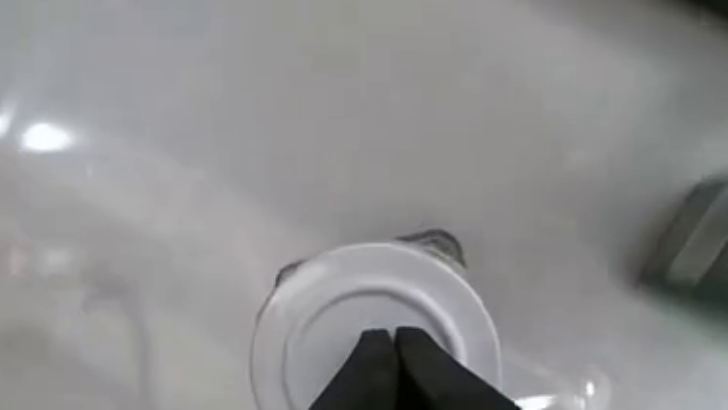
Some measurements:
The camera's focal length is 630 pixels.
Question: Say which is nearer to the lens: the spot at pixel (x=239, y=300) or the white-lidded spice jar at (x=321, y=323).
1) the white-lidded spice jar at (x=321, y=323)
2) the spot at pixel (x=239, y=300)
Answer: 1)

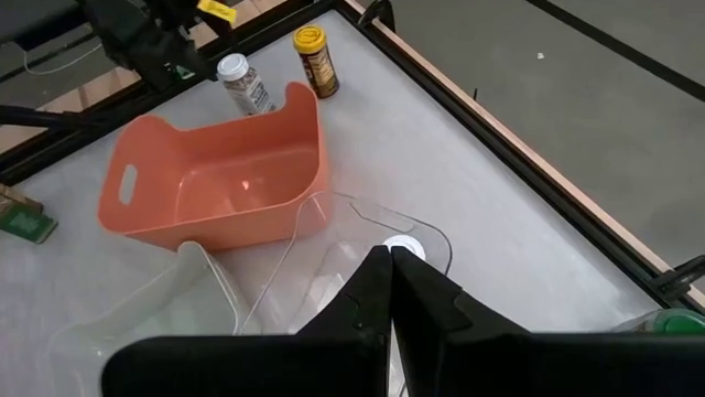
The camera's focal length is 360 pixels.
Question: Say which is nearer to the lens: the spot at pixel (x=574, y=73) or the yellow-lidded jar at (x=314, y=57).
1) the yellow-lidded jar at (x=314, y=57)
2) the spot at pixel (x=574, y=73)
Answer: 1)

